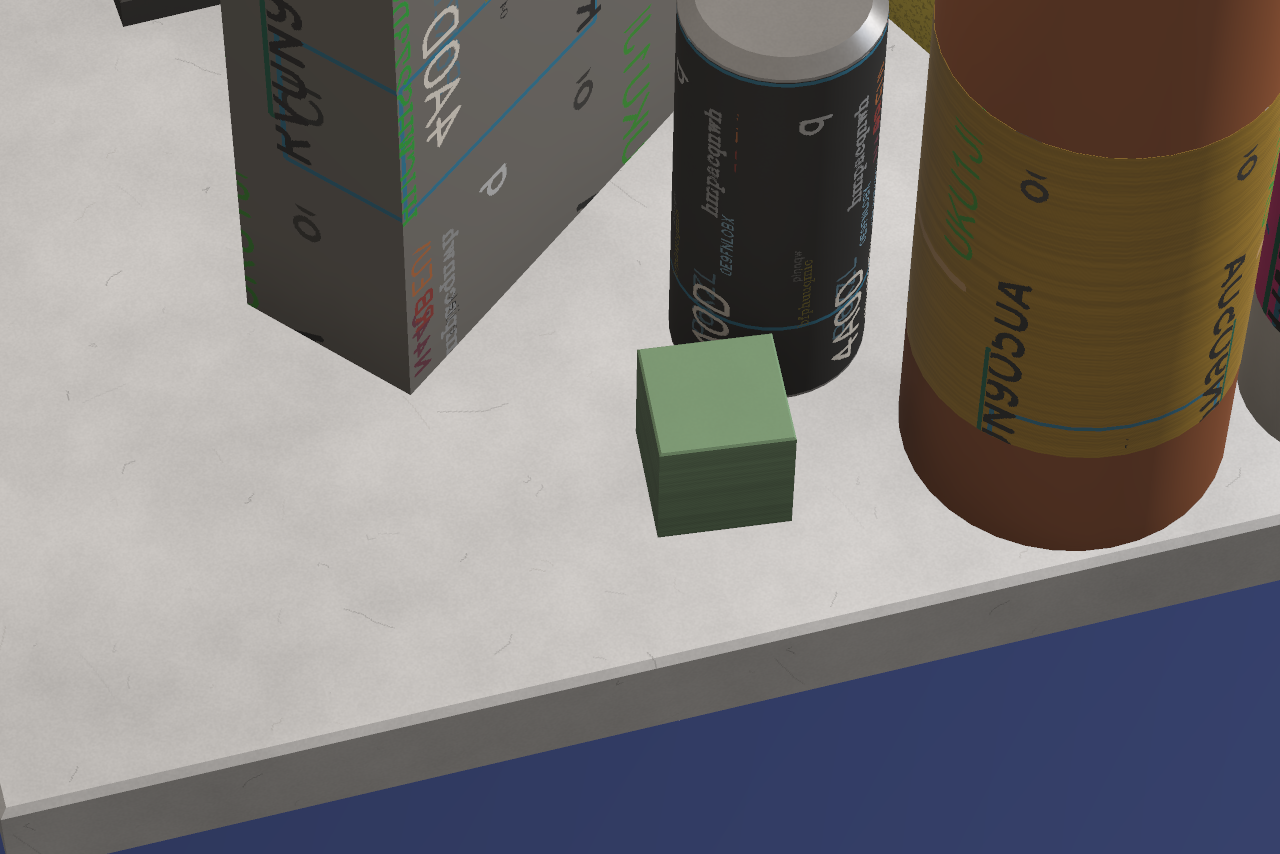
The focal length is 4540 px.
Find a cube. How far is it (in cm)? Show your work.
Position in the image: (715, 435)
Edge pixels: (704, 342), (728, 528)
Span in pixels = sqrt((728 - 704)^2 + (528 - 342)^2) = 188 px
Physical span: about 4.9 cm
Distance = focal length * physical span / span in pixels = 4540 * 4.9 / 188 = 118.3 cm
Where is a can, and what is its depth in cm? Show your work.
Position in the image: (776, 176)
Edge pixels: (672, 194), (874, 199)
Span in pixels = sqrt((874 - 672)^2 + (199 - 194)^2) = 202 px
Physical span: about 5.2 cm
Distance = focal length * physical span / span in pixels = 4540 * 5.2 / 202 = 116.9 cm
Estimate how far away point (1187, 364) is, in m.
1.138
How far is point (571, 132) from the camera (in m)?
1.227
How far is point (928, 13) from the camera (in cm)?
128.4
